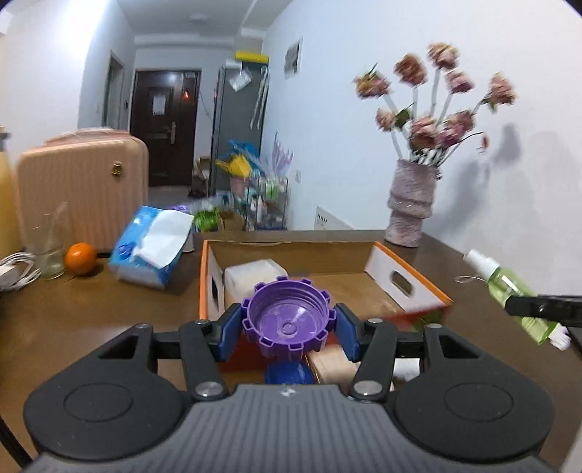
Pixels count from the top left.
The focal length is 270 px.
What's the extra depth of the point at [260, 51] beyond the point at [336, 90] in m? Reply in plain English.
Approximately 1.55 metres.
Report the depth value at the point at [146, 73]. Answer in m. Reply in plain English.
Its depth is about 3.44 metres.
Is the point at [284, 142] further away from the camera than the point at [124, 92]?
No
